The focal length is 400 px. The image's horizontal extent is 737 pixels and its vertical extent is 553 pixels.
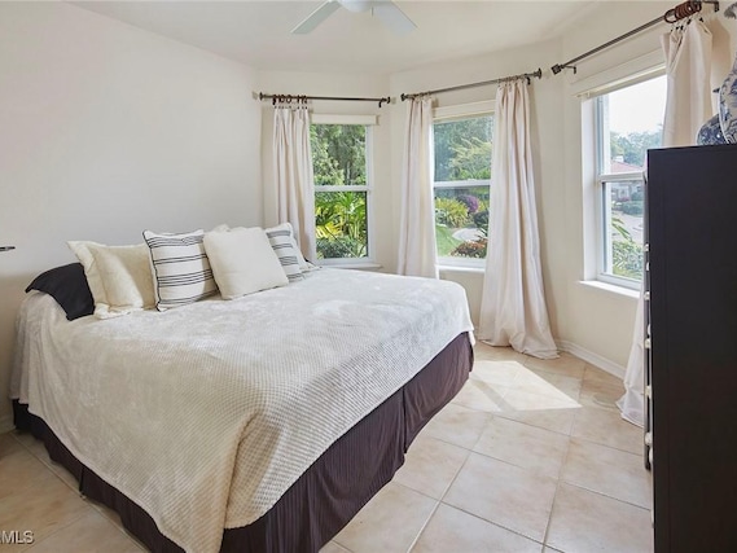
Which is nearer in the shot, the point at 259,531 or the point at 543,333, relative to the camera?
the point at 259,531

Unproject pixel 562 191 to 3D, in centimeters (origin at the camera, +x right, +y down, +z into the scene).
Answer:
(154, -68, 322)

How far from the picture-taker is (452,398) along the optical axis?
252 cm

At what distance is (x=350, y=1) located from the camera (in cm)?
208

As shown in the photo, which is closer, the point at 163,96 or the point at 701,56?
the point at 701,56

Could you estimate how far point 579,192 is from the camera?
3.05 meters

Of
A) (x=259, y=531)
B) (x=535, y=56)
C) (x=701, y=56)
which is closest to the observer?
(x=259, y=531)

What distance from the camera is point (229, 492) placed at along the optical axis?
1075mm

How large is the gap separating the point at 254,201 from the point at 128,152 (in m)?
1.11

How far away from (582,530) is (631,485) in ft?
1.28

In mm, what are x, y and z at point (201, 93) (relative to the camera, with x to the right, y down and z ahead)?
(-1337, -1459, 3163)

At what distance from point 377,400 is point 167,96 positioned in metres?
2.72

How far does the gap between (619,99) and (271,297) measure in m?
2.68

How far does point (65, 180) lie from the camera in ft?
7.90

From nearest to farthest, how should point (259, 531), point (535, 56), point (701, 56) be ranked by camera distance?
point (259, 531)
point (701, 56)
point (535, 56)

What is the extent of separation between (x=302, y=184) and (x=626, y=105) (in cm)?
255

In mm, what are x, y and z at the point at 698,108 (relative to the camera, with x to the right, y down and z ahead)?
(1617, -825, 2002)

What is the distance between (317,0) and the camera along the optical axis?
8.20 feet

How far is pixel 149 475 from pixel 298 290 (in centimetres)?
133

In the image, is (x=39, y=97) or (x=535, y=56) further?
(x=535, y=56)

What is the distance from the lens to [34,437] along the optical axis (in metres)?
2.12

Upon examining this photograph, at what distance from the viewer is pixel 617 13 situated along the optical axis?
256cm

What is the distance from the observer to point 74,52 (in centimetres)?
242
